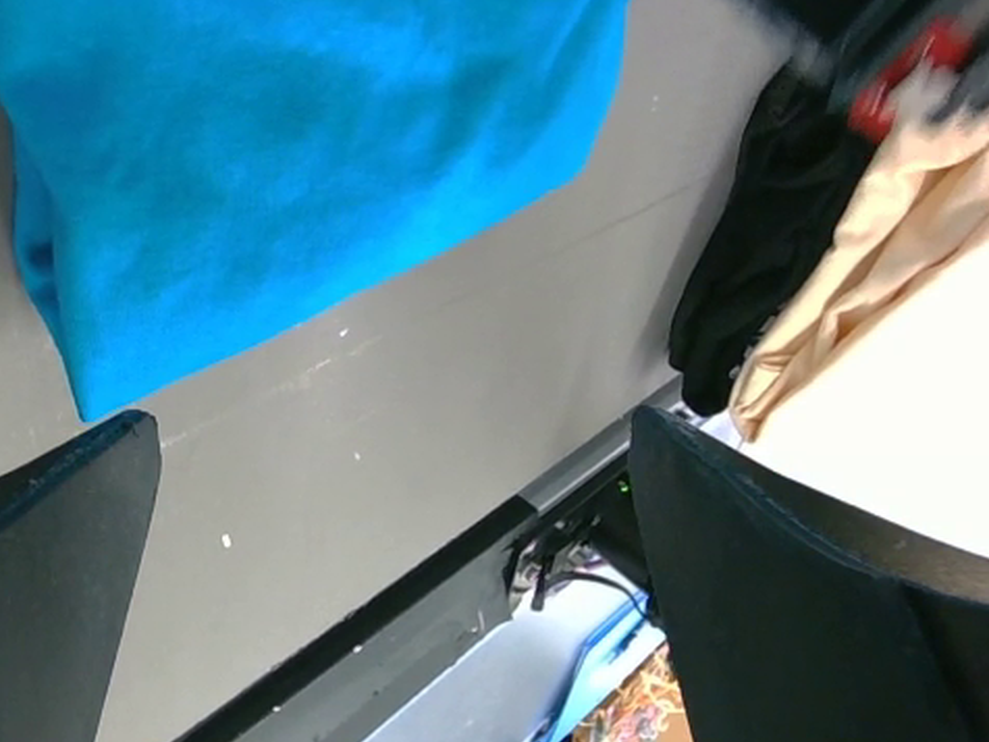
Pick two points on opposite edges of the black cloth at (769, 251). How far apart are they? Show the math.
Real size ≈ 5.6 cm
Endpoints: (715, 226), (809, 271)
Apparent size = √((809 - 715)² + (271 - 226)²) = 104 px
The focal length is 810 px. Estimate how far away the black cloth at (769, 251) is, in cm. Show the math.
Depth = focal length · real size / apparent size = 810 · 5.6 / 104 = 43.6 cm
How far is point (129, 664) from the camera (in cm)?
29.5
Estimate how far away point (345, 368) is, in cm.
28.8
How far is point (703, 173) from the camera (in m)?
0.41
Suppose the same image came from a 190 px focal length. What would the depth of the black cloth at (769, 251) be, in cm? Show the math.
Depth = focal length · real size / apparent size = 190 · 5.6 / 104 = 10.2 cm
